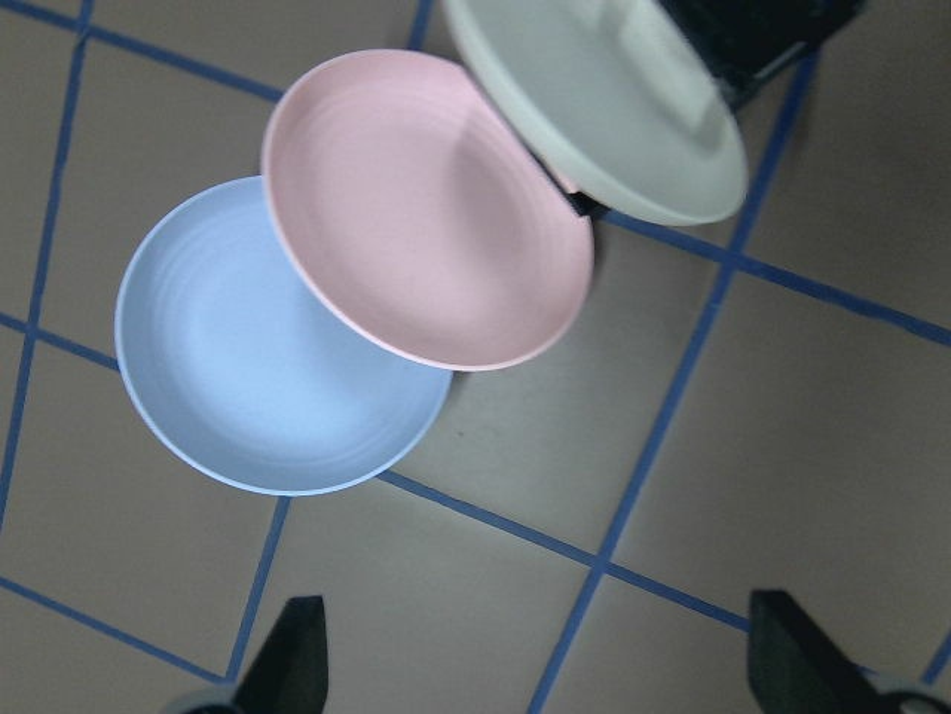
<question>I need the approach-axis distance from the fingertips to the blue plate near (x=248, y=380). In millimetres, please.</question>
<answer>315 mm</answer>
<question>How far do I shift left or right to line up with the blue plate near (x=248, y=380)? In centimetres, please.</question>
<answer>17.3 cm to the left</answer>
